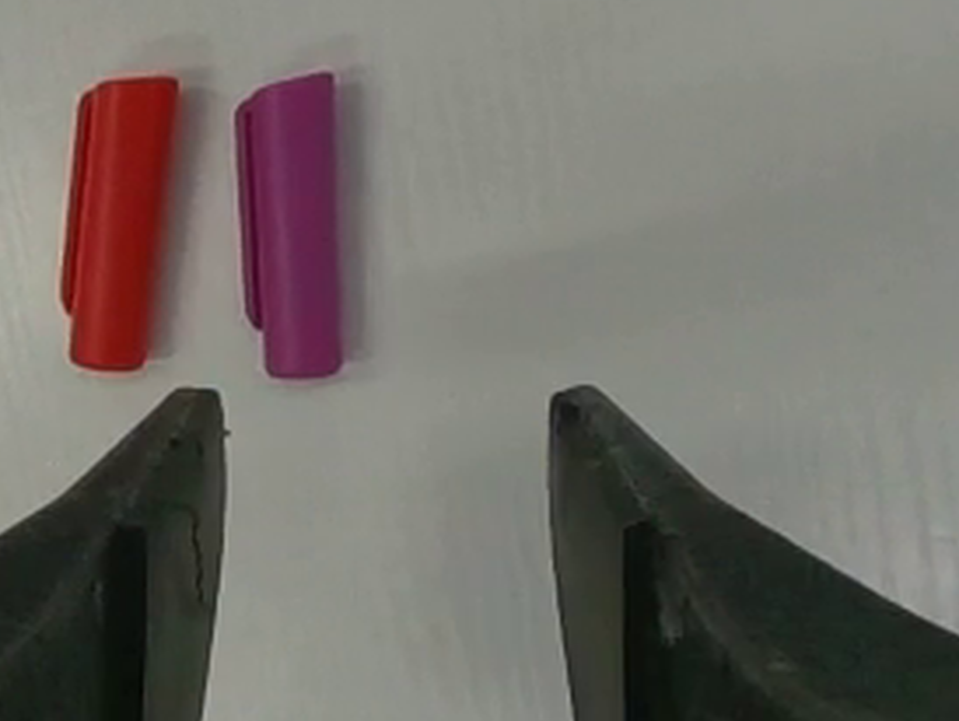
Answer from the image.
Hey, quick question: would the purple cap at (292, 222) be too wide for the gripper if the fingers open to 2.5 centimeters?
Answer:
no
When the purple cap at (292, 222) is moved to the red cap at (120, 222), does it go right or left in the photo?
Answer:
left
